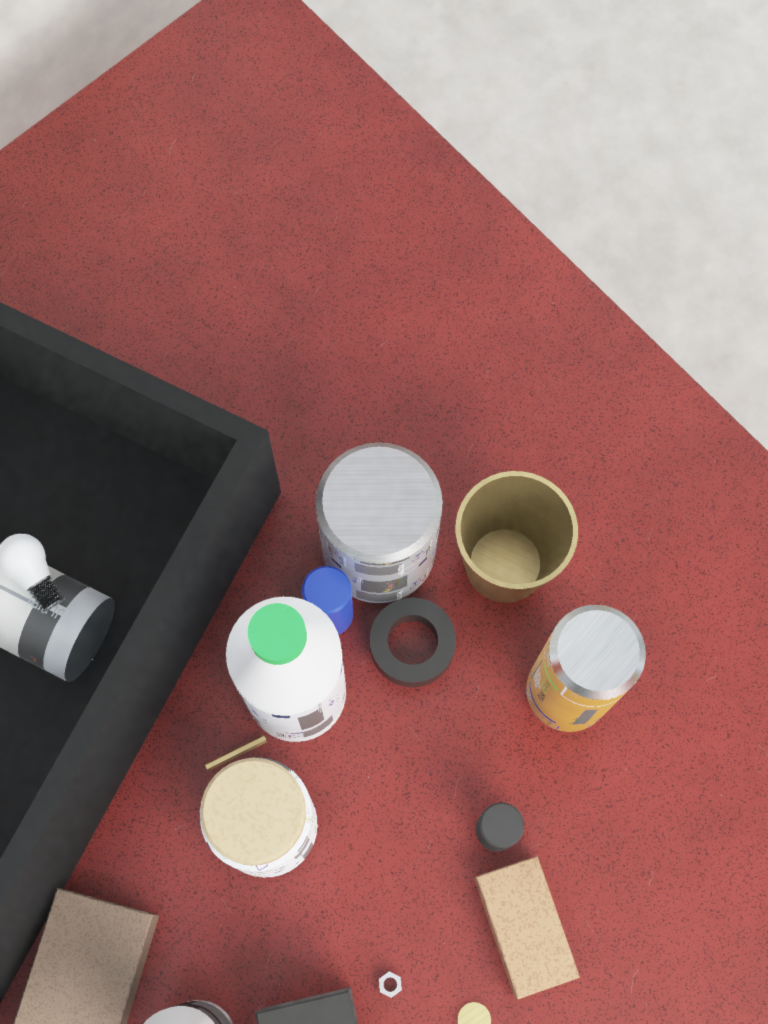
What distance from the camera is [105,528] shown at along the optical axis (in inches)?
36.74

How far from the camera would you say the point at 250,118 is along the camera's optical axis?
1.025 metres

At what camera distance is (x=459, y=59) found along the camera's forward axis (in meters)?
1.967

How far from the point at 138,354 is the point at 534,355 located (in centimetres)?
27.1

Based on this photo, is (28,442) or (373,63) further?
(373,63)

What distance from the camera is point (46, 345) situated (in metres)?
0.844

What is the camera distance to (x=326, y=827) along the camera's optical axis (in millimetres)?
882

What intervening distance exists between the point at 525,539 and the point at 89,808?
0.323 meters

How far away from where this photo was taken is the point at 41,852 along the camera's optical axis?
77.9cm

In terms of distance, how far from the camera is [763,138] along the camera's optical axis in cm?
193.4

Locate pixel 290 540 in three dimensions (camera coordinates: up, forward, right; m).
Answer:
(-0.019, 0.935, -0.061)

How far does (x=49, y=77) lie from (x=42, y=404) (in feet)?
1.134

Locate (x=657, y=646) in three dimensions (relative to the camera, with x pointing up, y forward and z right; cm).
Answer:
(-8.7, 91.5, 17.6)

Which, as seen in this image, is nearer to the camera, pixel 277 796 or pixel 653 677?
pixel 277 796

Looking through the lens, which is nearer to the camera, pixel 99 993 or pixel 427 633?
pixel 99 993

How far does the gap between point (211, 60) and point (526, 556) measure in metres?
0.435

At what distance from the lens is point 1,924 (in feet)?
2.521

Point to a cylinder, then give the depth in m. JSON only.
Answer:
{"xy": [330, 595], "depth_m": 0.854}
